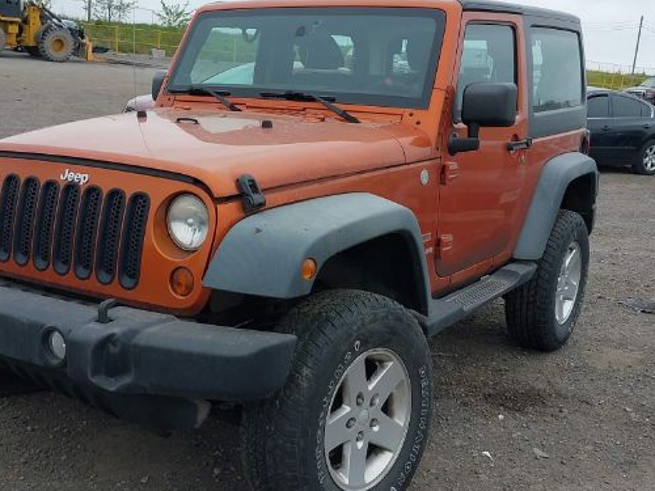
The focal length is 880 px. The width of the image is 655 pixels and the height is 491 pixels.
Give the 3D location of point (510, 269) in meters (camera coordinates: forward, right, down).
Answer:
(4.86, 1.00, 0.13)

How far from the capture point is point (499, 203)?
182 inches

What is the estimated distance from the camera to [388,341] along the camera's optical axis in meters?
3.25

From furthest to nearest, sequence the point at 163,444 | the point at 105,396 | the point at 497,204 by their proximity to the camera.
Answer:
the point at 497,204 → the point at 163,444 → the point at 105,396

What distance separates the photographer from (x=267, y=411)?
2.92 m

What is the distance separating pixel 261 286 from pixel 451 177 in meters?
1.61

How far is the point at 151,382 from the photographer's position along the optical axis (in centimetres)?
265

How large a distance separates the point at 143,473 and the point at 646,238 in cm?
727

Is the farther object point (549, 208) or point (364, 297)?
point (549, 208)

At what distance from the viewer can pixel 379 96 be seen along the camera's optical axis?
407 centimetres

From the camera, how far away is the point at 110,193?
9.82 ft

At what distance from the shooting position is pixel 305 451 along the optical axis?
296 centimetres

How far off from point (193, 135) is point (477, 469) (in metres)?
1.91

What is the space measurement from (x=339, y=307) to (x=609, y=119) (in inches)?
524

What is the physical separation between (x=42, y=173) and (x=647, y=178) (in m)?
13.7

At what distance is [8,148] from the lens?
10.8 feet

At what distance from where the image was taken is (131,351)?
264 centimetres

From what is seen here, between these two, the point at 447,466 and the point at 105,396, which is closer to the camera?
the point at 105,396

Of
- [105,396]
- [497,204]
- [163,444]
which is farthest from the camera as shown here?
[497,204]

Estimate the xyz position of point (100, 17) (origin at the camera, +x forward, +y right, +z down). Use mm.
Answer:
(51744, -13694, -13746)

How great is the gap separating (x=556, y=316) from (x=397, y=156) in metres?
2.14

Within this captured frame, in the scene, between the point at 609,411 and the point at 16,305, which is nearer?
the point at 16,305

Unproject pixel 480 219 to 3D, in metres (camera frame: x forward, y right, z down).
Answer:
(4.44, 0.76, -0.13)
